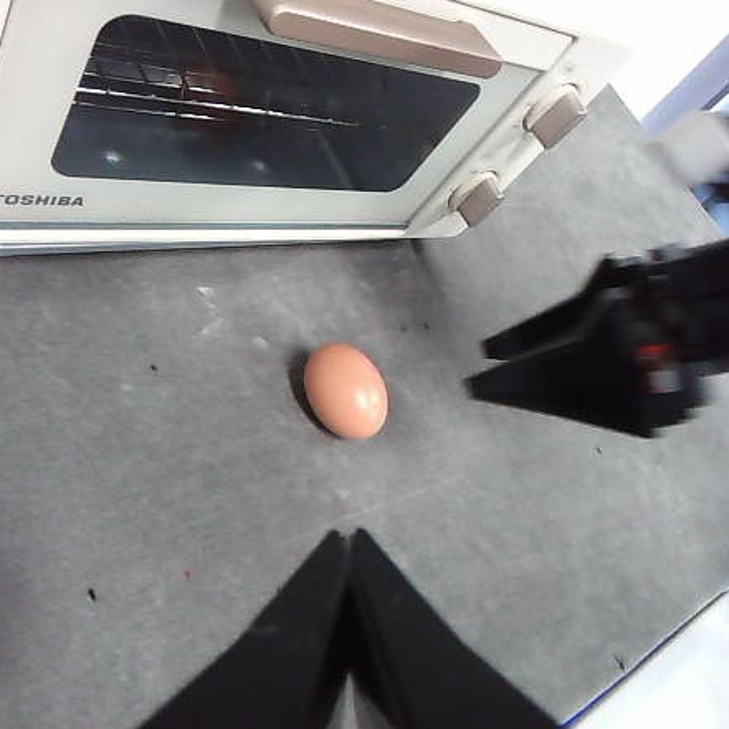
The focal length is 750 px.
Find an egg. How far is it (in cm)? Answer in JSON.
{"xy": [347, 392], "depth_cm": 42.1}
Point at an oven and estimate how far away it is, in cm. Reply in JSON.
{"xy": [5, 104], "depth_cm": 28.5}
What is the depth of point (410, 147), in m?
0.442
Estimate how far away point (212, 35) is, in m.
0.300
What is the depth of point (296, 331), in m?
0.465
